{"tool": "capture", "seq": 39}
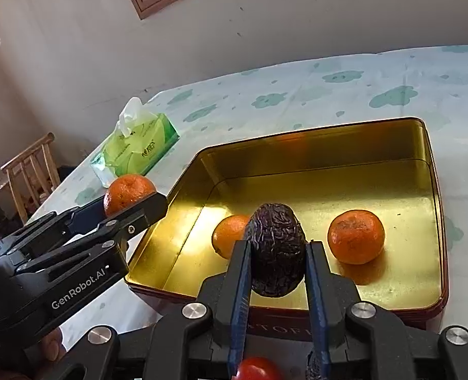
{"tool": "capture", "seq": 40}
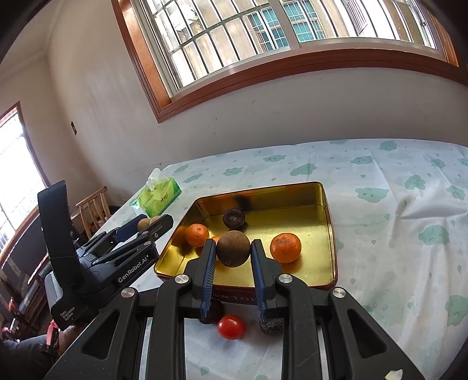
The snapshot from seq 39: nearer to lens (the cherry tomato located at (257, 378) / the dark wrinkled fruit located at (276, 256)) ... The dark wrinkled fruit
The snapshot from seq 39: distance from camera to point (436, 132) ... 11 in
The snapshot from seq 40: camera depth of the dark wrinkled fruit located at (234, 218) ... 12 in
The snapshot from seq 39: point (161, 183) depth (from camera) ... 18 in
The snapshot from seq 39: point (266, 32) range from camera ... 27 in
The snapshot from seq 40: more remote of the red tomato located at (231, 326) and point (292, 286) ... The red tomato located at (231, 326)
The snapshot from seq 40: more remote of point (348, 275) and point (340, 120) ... Point (340, 120)
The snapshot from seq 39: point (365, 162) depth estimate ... 11 in
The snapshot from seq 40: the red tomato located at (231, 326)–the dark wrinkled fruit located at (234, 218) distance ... 7 in
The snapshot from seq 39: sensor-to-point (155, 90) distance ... 43 in
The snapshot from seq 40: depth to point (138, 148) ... 44 in
